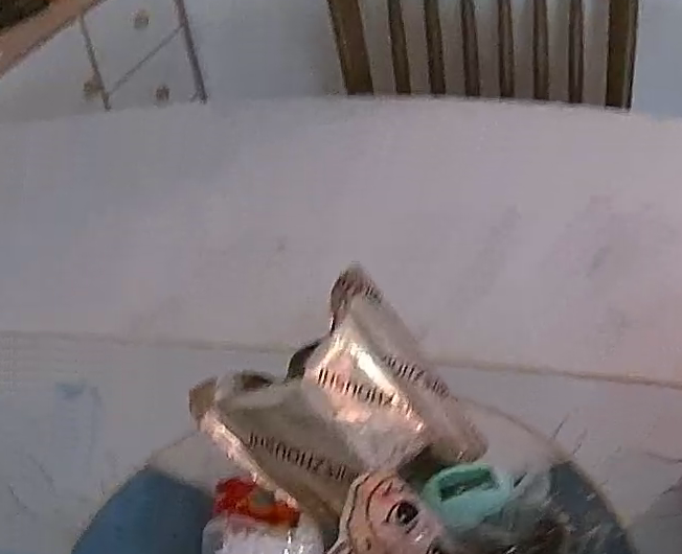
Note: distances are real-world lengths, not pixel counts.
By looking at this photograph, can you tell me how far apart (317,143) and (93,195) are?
6.85 inches

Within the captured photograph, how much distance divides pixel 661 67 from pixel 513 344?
1.00 meters

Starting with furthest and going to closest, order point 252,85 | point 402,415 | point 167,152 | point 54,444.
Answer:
point 252,85 > point 167,152 > point 54,444 > point 402,415

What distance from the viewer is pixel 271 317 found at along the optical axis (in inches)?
16.91

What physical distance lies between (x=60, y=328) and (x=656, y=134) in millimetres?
433

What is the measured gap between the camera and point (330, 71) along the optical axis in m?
1.35

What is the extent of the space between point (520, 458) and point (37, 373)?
0.27 m

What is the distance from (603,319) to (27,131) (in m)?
0.58

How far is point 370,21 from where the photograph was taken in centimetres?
116.4

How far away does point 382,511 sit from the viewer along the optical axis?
267mm

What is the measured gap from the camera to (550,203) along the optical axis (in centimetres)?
48.4

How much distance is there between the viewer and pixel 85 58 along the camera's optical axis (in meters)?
1.04

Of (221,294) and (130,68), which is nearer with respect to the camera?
(221,294)

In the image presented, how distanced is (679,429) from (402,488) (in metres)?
0.14

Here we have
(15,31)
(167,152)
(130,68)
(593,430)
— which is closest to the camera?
(593,430)

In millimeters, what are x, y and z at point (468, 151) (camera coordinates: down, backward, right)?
(-91, -549, 89)

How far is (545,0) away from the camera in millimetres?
1090

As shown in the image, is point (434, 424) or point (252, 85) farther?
point (252, 85)

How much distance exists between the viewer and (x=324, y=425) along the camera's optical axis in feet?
0.97

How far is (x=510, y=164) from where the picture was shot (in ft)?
1.73

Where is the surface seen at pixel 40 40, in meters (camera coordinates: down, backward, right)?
(-0.324, -0.942, -0.383)

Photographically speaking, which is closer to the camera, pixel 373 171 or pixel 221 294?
pixel 221 294

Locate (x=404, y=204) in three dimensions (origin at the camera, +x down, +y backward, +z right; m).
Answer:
(-0.047, -0.503, 0.040)
